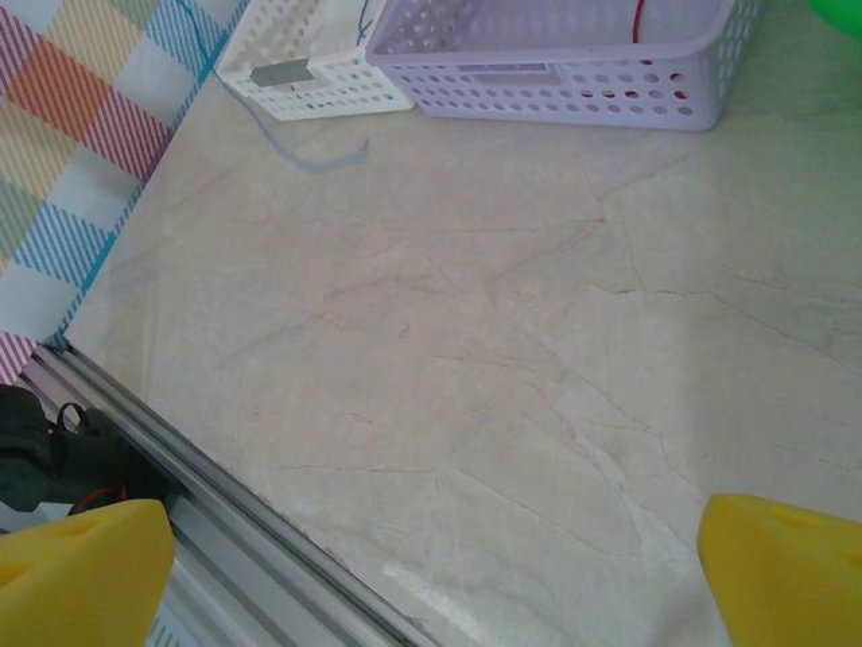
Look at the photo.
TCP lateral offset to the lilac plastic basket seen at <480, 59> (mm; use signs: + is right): 33
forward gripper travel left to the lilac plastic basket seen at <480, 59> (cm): 31.2
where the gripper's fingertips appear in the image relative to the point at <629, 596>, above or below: above
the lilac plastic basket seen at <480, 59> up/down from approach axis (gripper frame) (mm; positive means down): -76
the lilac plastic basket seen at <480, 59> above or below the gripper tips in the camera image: above
